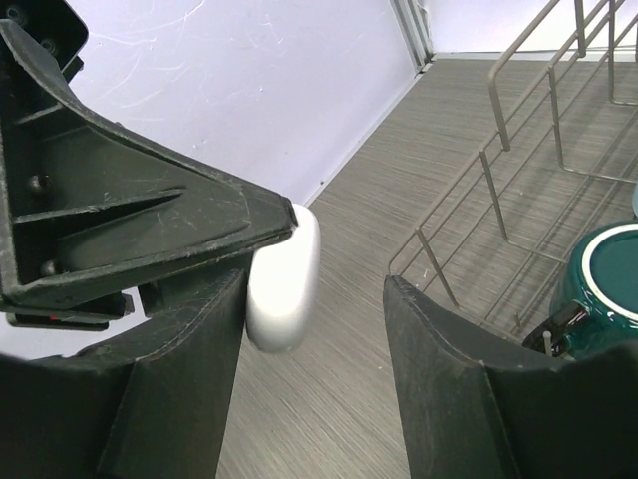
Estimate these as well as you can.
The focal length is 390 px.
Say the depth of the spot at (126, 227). 12.3 cm
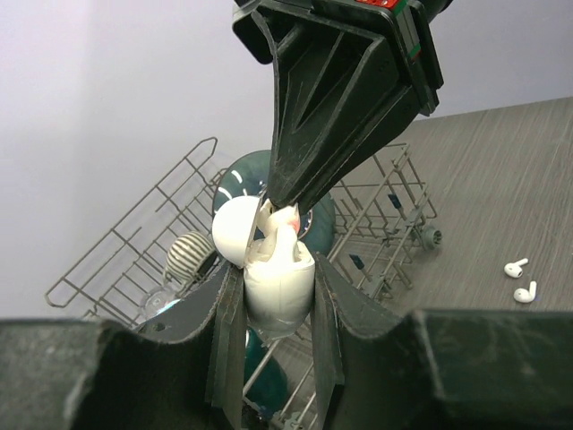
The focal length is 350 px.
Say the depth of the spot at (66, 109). 61.3 cm
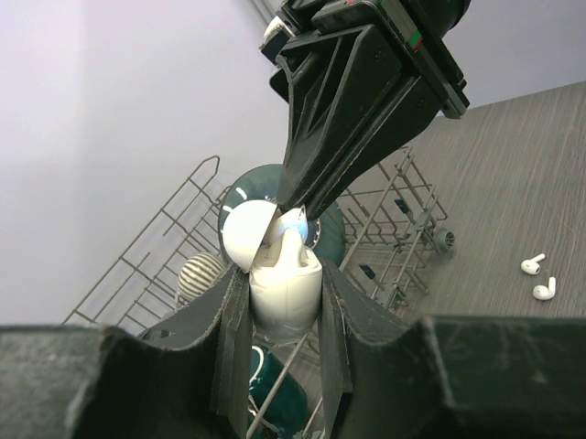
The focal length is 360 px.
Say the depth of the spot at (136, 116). 70.1 cm
